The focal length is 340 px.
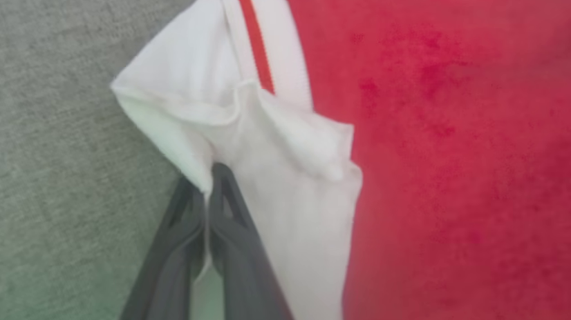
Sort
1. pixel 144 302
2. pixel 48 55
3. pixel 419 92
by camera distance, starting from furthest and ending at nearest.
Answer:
pixel 419 92
pixel 48 55
pixel 144 302

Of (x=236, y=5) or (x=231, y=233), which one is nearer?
(x=231, y=233)

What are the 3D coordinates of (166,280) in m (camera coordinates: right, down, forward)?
(-0.023, 0.024, 0.064)

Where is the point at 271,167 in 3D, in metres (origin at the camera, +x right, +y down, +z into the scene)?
(-0.004, 0.002, 0.099)

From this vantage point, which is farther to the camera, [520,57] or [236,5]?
[520,57]

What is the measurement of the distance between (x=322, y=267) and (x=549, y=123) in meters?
0.091

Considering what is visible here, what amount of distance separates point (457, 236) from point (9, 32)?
5.77 inches

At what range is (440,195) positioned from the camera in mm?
114

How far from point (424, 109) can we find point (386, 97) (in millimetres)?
13

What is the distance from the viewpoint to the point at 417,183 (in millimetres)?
113

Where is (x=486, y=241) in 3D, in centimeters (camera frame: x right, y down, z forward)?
(6.2, 2.5, 11.8)

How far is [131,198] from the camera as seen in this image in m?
0.090

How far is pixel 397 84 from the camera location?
114mm

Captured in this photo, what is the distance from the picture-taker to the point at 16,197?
0.079 metres

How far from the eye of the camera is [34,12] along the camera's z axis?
0.274 feet

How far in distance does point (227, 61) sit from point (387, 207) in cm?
6.6

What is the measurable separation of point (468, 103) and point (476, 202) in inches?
1.25

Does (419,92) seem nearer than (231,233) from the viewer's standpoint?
No

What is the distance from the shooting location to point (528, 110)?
12.4 cm

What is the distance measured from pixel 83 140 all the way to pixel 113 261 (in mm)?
35

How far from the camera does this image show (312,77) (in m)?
0.106

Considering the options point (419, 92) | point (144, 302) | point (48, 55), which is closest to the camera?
point (144, 302)

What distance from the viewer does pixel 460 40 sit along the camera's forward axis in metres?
0.123
